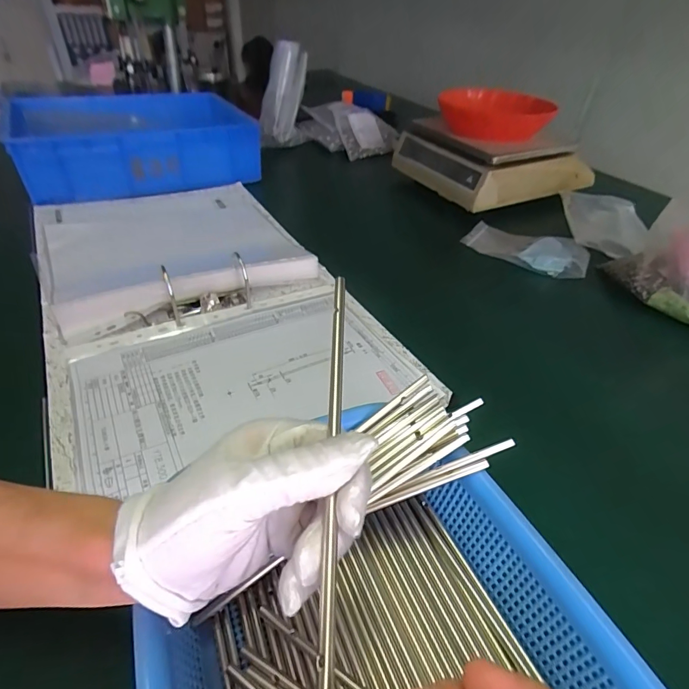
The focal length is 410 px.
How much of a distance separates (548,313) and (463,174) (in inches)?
10.96

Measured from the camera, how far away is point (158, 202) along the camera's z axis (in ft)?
2.195

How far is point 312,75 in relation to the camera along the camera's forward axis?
3.948ft

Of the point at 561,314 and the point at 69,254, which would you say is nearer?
the point at 69,254

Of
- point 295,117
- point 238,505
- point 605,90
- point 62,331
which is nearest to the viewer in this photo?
point 238,505

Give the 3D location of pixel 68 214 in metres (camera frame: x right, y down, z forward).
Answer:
(-0.405, -0.191, 0.609)

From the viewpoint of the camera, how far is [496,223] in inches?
28.00

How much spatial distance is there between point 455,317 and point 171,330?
0.444m

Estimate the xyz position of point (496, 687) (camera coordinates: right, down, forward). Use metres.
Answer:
(0.041, 0.092, 0.112)

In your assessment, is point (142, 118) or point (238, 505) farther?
point (142, 118)

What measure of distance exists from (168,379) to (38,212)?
0.427m

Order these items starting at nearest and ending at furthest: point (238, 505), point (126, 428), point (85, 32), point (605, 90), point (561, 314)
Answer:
point (238, 505)
point (126, 428)
point (561, 314)
point (605, 90)
point (85, 32)

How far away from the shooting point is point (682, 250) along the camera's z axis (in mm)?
508

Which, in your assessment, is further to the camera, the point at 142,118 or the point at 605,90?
the point at 605,90

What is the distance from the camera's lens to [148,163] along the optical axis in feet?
2.165

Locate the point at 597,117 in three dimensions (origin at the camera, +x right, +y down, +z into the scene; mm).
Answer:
(907, -814, 1486)

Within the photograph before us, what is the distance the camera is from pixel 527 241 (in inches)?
26.04

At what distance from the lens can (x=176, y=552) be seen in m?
0.157

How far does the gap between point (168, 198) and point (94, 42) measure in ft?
4.792

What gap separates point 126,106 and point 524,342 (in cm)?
79.8

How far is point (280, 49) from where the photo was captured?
0.830m

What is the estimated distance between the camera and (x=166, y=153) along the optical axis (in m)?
0.656

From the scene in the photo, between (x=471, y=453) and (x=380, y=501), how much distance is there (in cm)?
6.8
